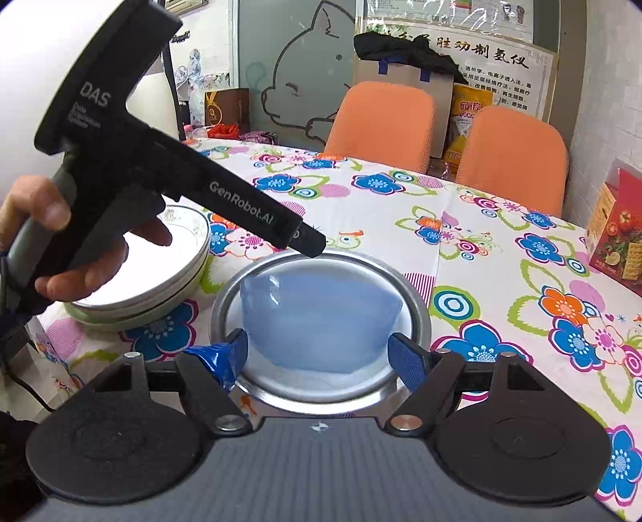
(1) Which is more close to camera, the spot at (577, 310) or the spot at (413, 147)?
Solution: the spot at (577, 310)
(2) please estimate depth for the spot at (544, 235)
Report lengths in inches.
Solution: about 14.6 in
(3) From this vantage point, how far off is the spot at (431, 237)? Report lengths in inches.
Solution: about 13.8 in
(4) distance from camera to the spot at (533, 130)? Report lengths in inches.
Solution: about 27.4 in
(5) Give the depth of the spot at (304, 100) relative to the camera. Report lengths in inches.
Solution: about 59.9 in
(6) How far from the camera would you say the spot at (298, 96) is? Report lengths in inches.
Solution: about 59.8 in
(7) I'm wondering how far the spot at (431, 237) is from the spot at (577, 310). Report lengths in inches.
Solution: about 8.1 in
